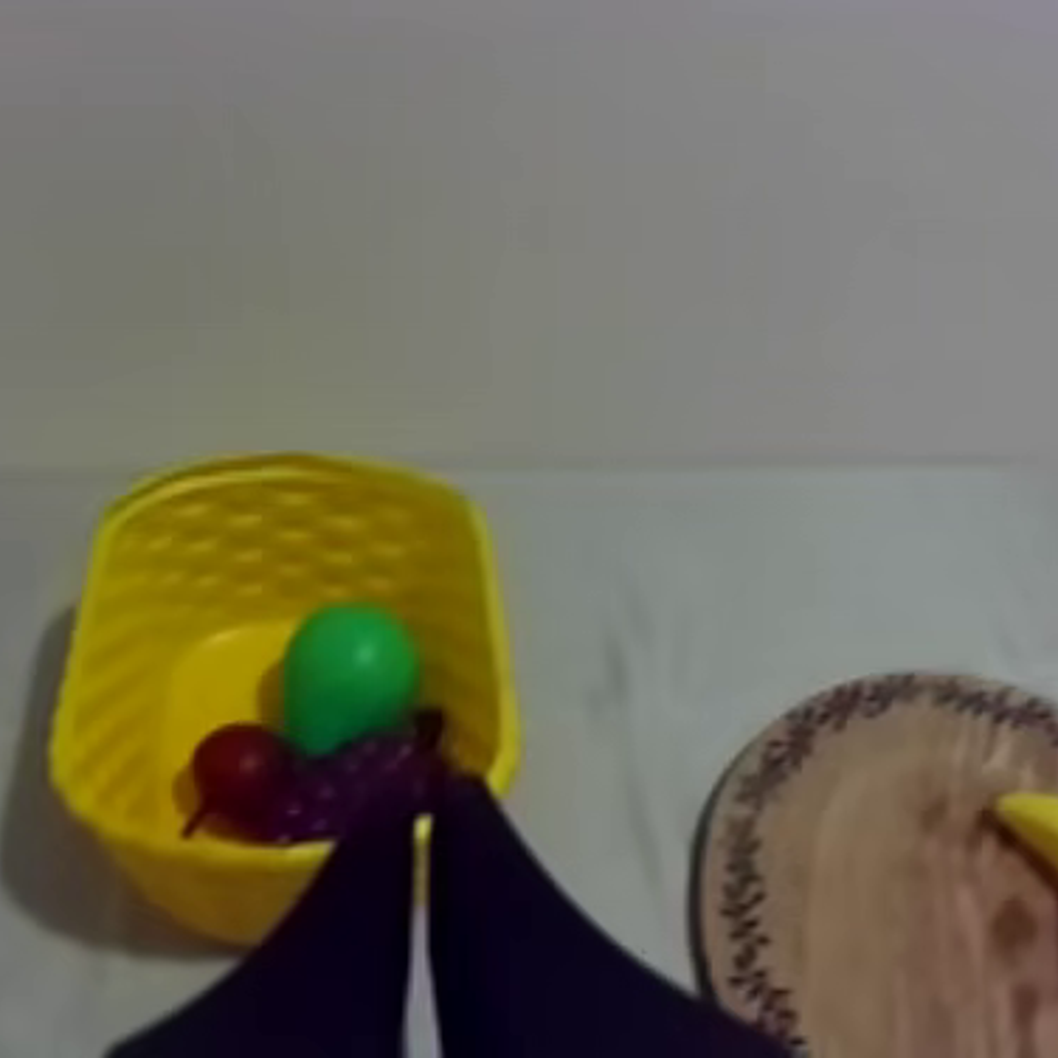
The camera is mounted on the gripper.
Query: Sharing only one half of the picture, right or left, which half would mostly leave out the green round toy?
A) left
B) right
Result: B)
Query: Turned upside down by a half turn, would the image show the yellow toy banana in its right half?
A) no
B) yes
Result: A)
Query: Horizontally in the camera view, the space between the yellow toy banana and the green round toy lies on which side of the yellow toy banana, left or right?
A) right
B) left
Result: B)
